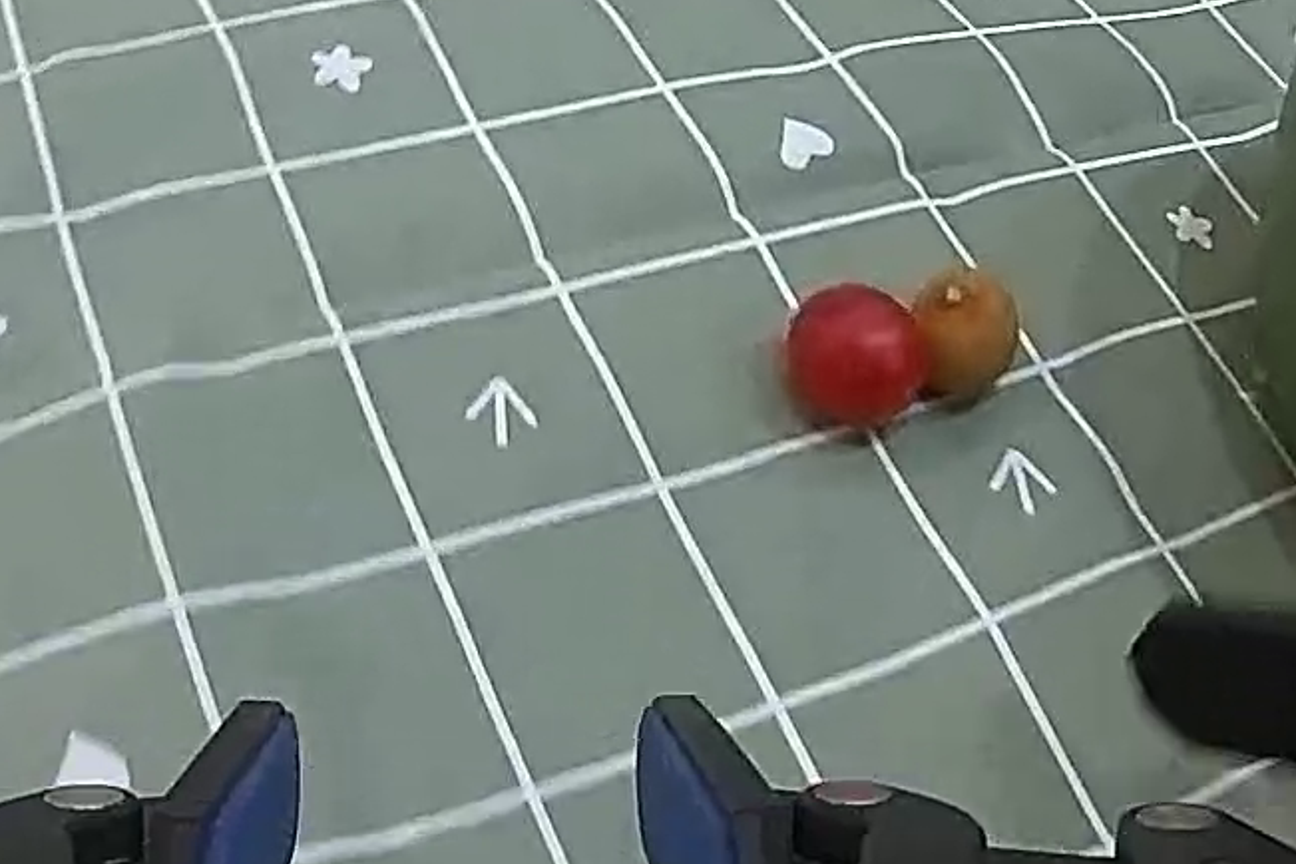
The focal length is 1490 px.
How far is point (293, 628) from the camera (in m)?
0.26
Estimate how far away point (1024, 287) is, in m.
0.32
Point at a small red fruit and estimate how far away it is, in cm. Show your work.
Location: (851, 349)
Opposite edges: (783, 343), (928, 370)
Apparent size = sqrt((928 - 783)^2 + (370 - 343)^2) = 147 px
Real size: about 3.0 cm
Distance = focal length * real size / apparent size = 1490 * 3.0 / 147 = 30.4 cm
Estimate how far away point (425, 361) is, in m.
0.29
